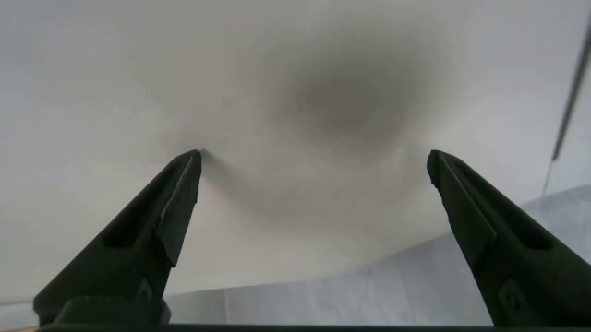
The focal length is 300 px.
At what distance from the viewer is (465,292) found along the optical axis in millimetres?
604

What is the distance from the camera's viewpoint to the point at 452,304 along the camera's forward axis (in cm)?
61.2
